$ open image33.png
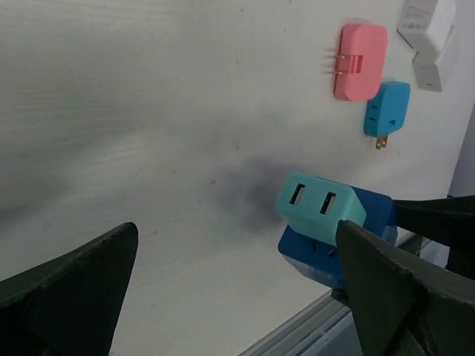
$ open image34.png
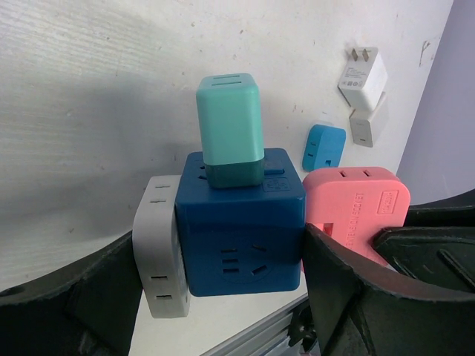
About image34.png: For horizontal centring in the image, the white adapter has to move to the right.
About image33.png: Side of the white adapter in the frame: right.
